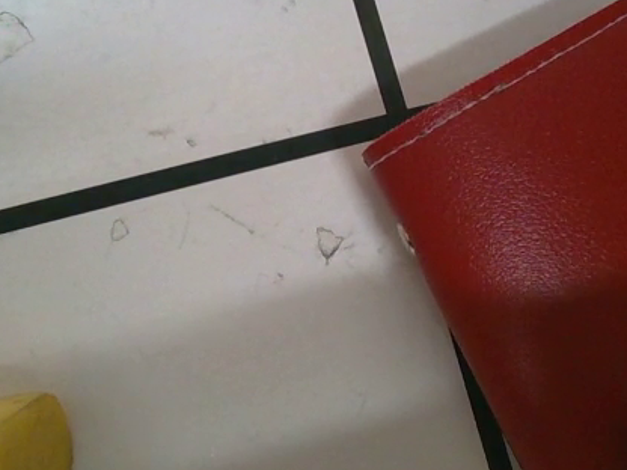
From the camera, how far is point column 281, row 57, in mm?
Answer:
105 millimeters
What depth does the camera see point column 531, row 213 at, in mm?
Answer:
93 millimeters
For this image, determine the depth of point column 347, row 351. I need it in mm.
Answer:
103 millimeters
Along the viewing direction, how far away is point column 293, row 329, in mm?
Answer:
102 millimeters
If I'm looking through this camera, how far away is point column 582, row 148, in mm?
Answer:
94 millimeters
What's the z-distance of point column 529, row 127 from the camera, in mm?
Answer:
94 millimeters
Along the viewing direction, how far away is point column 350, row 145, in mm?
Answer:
105 millimeters
